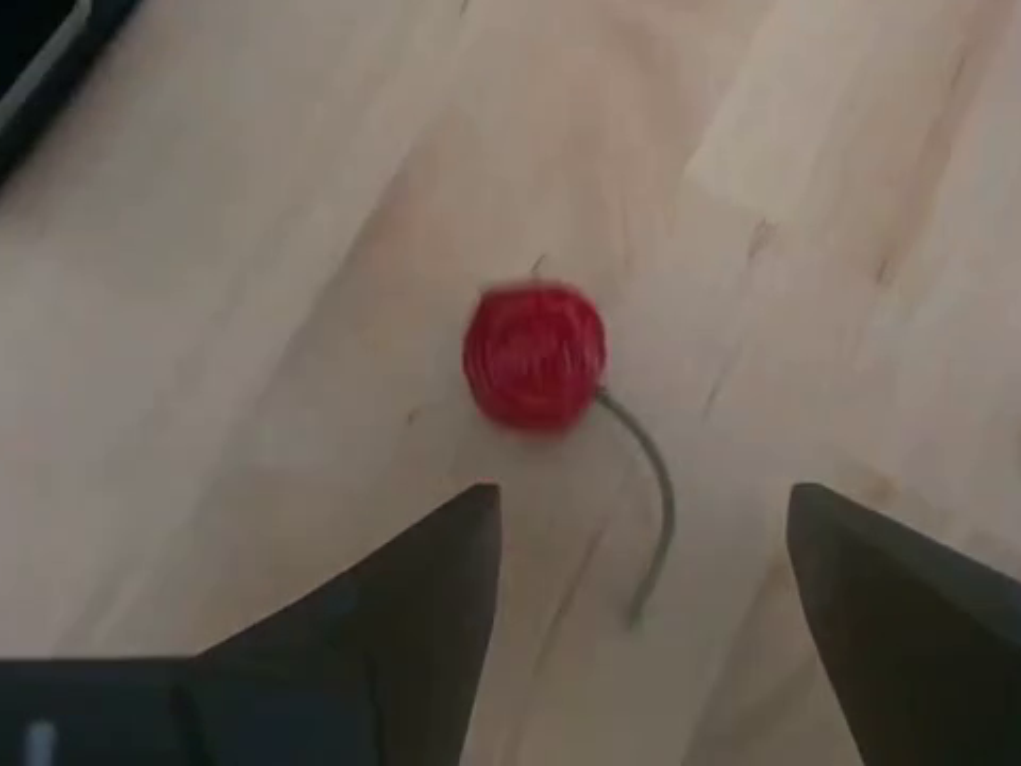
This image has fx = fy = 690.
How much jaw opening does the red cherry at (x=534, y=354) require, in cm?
2.4 centimetres
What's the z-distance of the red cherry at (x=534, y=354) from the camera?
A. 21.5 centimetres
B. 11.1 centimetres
B
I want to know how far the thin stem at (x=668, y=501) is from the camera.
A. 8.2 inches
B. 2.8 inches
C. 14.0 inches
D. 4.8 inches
D
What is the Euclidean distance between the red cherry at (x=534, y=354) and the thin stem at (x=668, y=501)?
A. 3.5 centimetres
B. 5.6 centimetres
A
